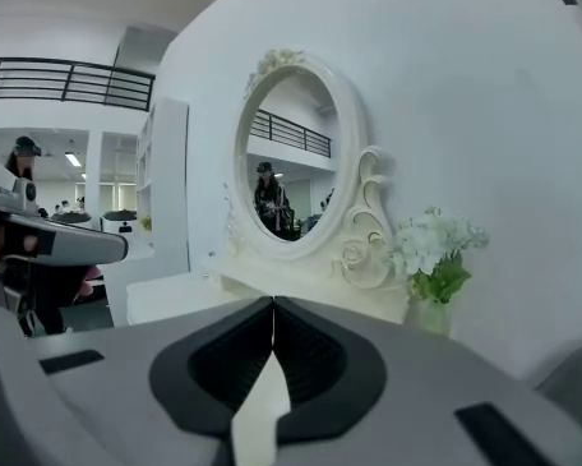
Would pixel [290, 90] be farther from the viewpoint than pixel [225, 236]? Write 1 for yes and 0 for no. 0
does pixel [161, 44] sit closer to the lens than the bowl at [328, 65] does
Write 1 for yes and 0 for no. not in frame
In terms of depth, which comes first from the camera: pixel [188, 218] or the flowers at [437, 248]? the flowers at [437, 248]
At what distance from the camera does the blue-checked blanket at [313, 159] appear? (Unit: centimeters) not in view
